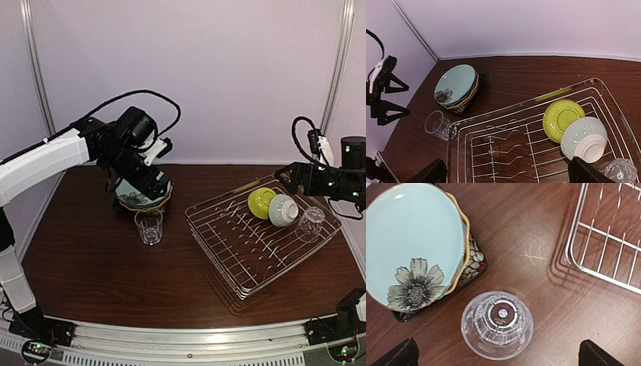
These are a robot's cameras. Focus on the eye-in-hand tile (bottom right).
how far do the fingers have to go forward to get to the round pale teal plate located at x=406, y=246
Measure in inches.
7.5 in
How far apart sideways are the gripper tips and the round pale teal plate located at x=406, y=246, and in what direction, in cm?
Left: 13.8 cm
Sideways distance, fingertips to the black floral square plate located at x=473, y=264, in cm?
Left: 3.7 cm
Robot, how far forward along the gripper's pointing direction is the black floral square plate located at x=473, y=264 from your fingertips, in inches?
7.9 in
